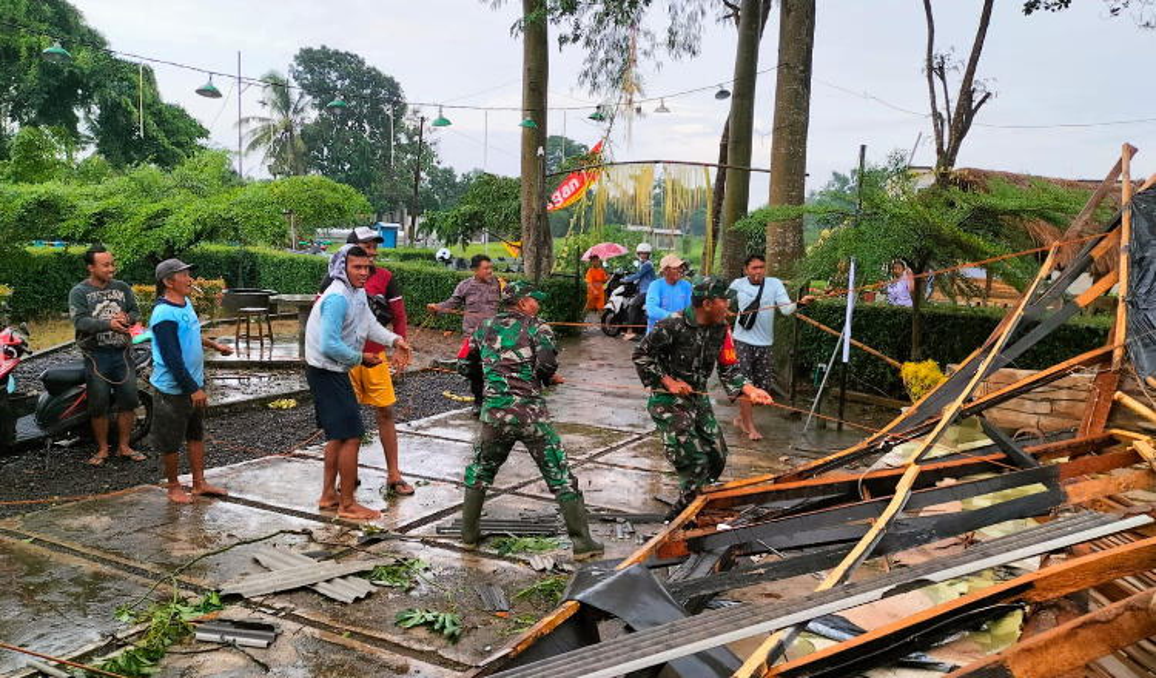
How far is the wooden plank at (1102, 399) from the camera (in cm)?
385.6
